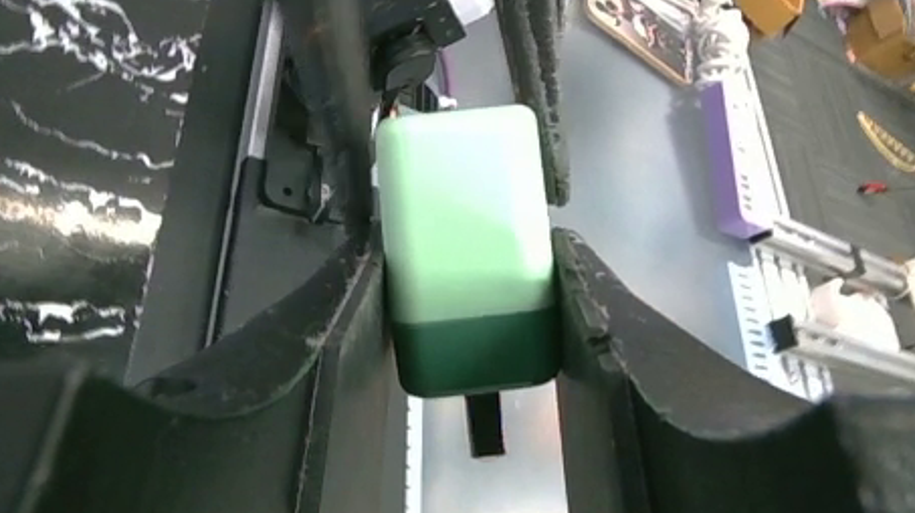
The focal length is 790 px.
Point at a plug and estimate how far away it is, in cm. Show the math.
Location: (467, 237)
Edges: (454, 109), (481, 394)
Span in pixels = √((481 - 454)² + (394 - 109)²) = 286 px
Physical span ≈ 4.5 cm
Depth = focal length × physical span / span in pixels = 790 × 4.5 / 286 = 12.4 cm
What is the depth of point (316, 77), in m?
0.136
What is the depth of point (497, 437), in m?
0.129
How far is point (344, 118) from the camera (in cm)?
13.5
